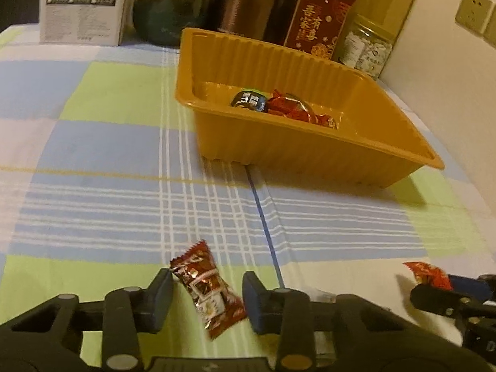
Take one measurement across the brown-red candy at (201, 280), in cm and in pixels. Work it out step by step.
Physical span ≈ 5.3 cm
Edge pixels: (183, 252), (230, 327)
Apparent span = √((230 - 183)² + (327 - 252)²) = 89 px
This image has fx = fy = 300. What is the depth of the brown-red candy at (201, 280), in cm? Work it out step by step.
Distance from the camera = focal length × physical span / apparent span = 300 × 5.3 / 89 = 17.9 cm
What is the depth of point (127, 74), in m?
0.331
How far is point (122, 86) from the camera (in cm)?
30.9
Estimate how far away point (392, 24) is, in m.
0.510
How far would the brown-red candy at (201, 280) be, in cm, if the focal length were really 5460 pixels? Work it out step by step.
Distance from the camera = focal length × physical span / apparent span = 5460 × 5.3 / 89 = 325.1 cm
